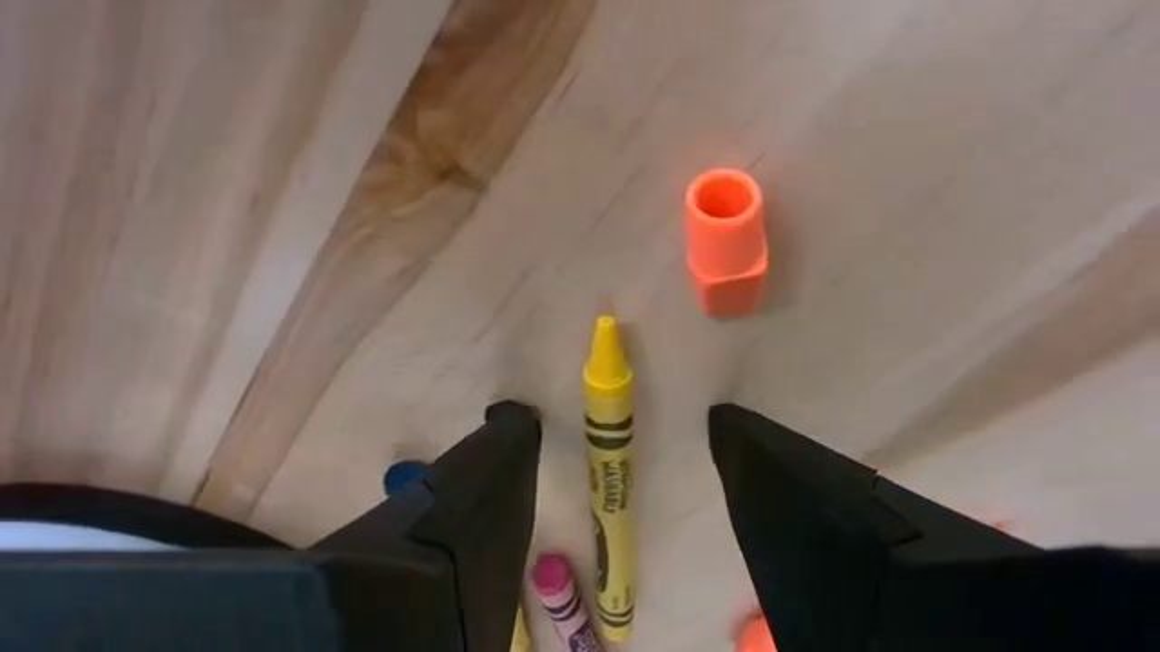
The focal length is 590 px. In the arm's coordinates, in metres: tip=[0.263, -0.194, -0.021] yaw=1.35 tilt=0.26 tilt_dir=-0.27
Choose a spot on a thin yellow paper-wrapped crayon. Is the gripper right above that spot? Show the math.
Thin yellow paper-wrapped crayon: pixel (609, 473)
Spot straight below the gripper: (637, 433)
Offset right in the picture ≈ -0.006 m
Offset up in the picture ≈ 0.002 m
Picture right, in the arm's axes = (cos(yaw), sin(yaw)) = (cos(1.35), sin(1.35)) = (0.219, 0.976)
Picture up, in the arm's axes = (-sin(yaw), cos(yaw)) = (-0.976, 0.219)
Move = offset right × picture right + offset up × picture up = -0.006 × (0.219, 0.976) + 0.002 × (-0.976, 0.219) = (-0.003, -0.005) m
Goal = tip + move = (0.263, -0.194) + (-0.003, -0.005) = (0.260, -0.199) m
Distance to move = √((-0.003)² + (-0.005)²) = 0.006 m
Lined up (within 0.02 m)? 0.006 < 0.02, so yes
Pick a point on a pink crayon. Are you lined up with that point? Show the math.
Pink crayon: pixel (557, 598)
Spot straight below the gripper: (637, 433)
Offset right in the picture ≈ -0.015 m
Offset up in the picture ≈ -0.037 m
Picture right, in the arm's axes = (cos(yaw), sin(yaw)) = (cos(1.35), sin(1.35)) = (0.219, 0.976)
Picture up, in the arm's axes = (-sin(yaw), cos(yaw)) = (-0.976, 0.219)
Move = offset right × picture right + offset up × picture up = -0.015 × (0.219, 0.976) + (-0.037) × (-0.976, 0.219) = (0.033, -0.023) m
Goal = tip + move = (0.263, -0.194) + (0.033, -0.023) = (0.296, -0.217) m
Distance to move = √(0.033² + (-0.023)²) = 0.040 m
Lined up (within 0.02 m)? 0.040 ≥ 0.02, so no
